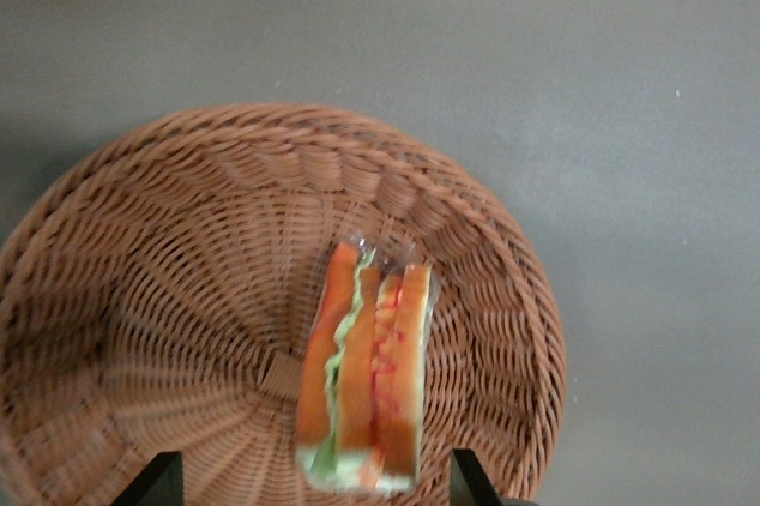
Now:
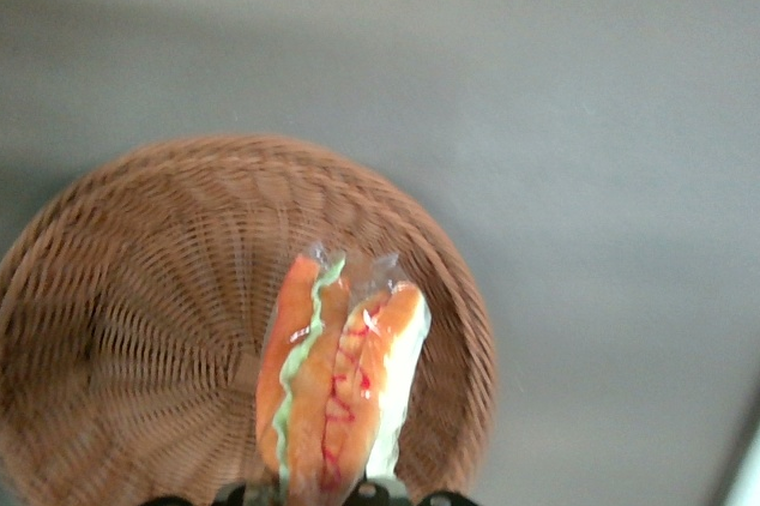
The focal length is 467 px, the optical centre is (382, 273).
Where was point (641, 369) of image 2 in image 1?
[708, 384]
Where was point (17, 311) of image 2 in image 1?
[23, 298]
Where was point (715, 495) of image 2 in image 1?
out of view
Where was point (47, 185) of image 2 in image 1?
[60, 153]
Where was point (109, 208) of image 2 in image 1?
[132, 182]
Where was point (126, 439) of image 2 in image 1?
[141, 440]
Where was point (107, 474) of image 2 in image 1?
[119, 477]
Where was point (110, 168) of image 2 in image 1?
[137, 135]
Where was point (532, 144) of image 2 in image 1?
[610, 128]
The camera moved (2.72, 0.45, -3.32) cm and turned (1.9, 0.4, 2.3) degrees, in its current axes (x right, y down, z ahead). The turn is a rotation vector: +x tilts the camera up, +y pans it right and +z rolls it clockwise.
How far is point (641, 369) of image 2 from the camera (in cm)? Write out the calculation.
Match in image 1: (708, 384)
Lens distortion: small
Corrected for the turn = (708, 384) rotated by (-1.9, -0.4, -2.3) degrees = (710, 387)
Parallax in x = 710 - 641 = 69 px
Pixels from centre = 710 - 382 = 328 px
Depth = (focal length * move right - pixels from centre * move ahead) / parallax = (467 * 2.72 - 328 * (-3.32)) / 69 = (1270.24 - (-1088.96)) / 69 = 2359.2 / 69 = 34.2 cm
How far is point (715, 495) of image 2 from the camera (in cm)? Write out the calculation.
Match in image 1: out of view, so can't triangulate
Depth ≈ 37.0 cm
